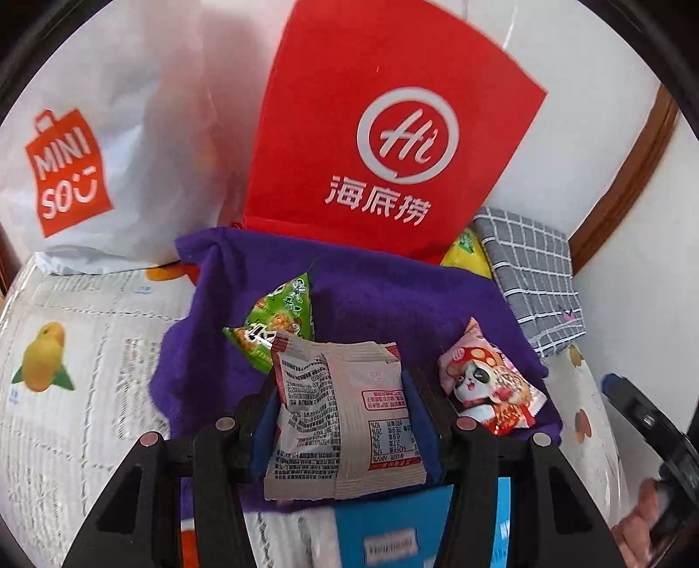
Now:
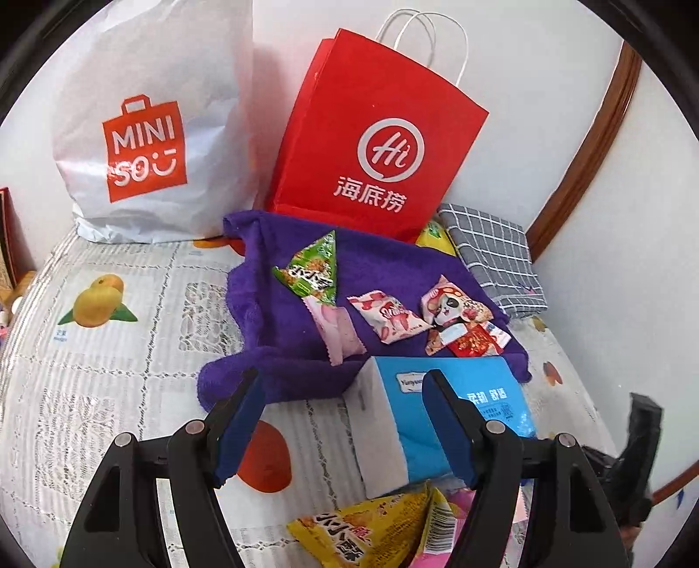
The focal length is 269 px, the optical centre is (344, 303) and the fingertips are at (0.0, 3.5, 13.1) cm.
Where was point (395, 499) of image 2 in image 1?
out of view
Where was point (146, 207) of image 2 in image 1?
[80, 241]
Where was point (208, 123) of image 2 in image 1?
[120, 127]
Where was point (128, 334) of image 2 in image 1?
[67, 404]
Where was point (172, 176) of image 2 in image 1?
[95, 202]
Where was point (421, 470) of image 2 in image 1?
out of view
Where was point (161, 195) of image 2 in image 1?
[90, 227]
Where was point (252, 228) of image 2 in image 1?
[208, 257]
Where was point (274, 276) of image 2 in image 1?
[226, 338]
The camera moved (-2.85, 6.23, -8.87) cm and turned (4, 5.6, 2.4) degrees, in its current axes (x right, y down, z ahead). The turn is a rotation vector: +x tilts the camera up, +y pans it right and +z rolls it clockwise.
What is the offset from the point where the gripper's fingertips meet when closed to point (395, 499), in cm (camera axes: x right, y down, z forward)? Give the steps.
In image 1: out of view, so can't triangulate
Depth by eye ≈ 12.3 cm
Right of the camera ≈ 2.9 cm
Down from the camera ≈ 11.3 cm
From the fingertips = (right, down, depth) − fingertips = (2.9, 11.3, 12.3) − (0.0, 3.5, 13.1) = (2.9, 7.8, -0.8) cm
Between the fingers? no
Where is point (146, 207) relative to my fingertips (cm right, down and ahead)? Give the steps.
In image 1: (80, 241)
Lens distortion: too large to triangulate
Depth by eye ≈ 20.1 cm
Right of the camera ≈ -19.8 cm
Down from the camera ≈ -9.6 cm
From the fingertips = (right, down, depth) − fingertips = (-19.8, -9.6, 20.1) − (0.0, 3.5, 13.1) = (-19.8, -13.1, 7.0) cm
Between the fingers? no
